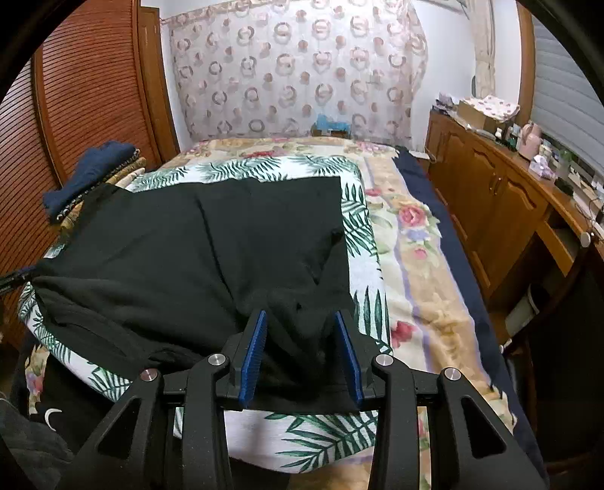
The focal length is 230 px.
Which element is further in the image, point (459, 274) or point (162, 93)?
point (162, 93)

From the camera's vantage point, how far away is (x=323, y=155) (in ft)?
3.690

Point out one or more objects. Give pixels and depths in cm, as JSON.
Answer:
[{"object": "black garment", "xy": [188, 245], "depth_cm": 23.2}, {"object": "leaf-print cloth", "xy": [362, 234], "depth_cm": 27.6}, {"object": "wooden dresser", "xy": [490, 196], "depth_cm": 89.6}, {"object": "bed", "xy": [422, 271], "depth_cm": 56.6}]

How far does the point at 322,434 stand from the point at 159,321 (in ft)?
0.504

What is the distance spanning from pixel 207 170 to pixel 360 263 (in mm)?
347

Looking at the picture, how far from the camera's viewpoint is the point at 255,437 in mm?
136

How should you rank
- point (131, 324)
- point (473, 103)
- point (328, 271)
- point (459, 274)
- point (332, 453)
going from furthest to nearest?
point (473, 103) → point (459, 274) → point (328, 271) → point (131, 324) → point (332, 453)

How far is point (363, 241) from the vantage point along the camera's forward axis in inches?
10.54

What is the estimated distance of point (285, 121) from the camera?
70.11 inches

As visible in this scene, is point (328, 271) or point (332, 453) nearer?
point (332, 453)

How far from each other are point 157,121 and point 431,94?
6.696ft

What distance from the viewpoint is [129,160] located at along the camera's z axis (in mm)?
407

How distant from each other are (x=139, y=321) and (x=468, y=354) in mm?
563

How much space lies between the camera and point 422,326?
45.3cm

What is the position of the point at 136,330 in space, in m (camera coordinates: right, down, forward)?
(-0.141, 0.061, 0.155)

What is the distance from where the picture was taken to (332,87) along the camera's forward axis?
5.000ft

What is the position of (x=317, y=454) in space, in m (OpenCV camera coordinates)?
(0.010, 0.144, 0.127)

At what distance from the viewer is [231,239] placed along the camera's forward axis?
23.9 centimetres
